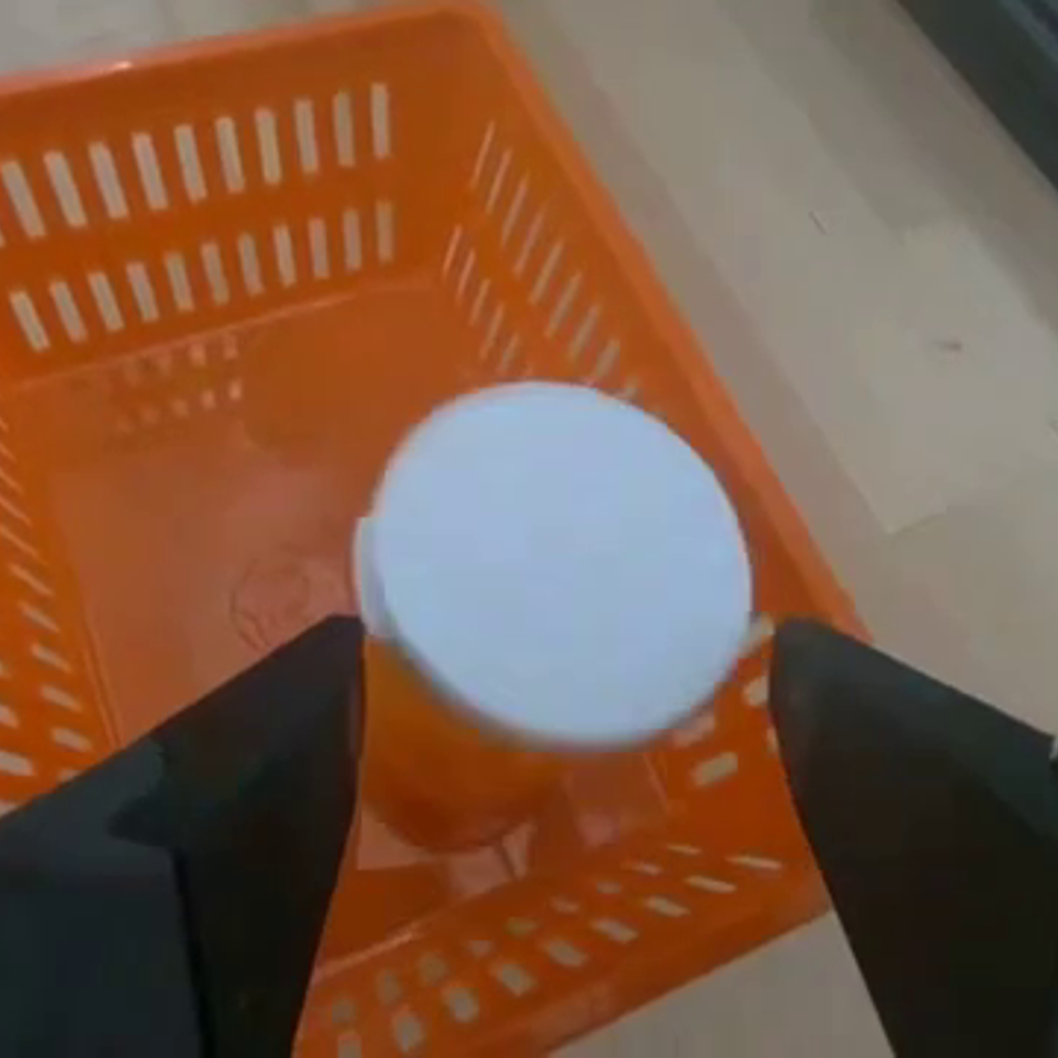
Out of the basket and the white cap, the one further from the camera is the basket.
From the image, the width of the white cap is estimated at 1.4 inches.
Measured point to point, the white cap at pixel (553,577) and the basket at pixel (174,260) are 4.8 inches apart.
